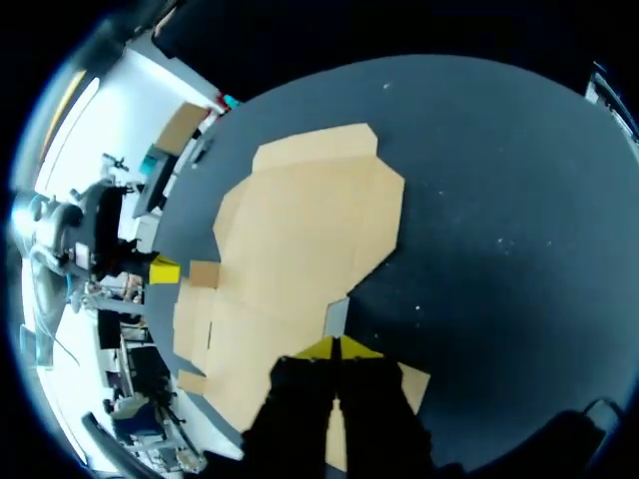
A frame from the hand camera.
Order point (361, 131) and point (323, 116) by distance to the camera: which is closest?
Going with point (361, 131).
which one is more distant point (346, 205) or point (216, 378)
Point (216, 378) is deeper.
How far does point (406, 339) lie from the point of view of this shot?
142 millimeters.
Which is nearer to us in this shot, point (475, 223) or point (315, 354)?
Point (315, 354), I think.
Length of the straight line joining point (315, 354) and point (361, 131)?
Roughly 211 millimeters.
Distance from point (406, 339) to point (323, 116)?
I'd say 289 millimeters.
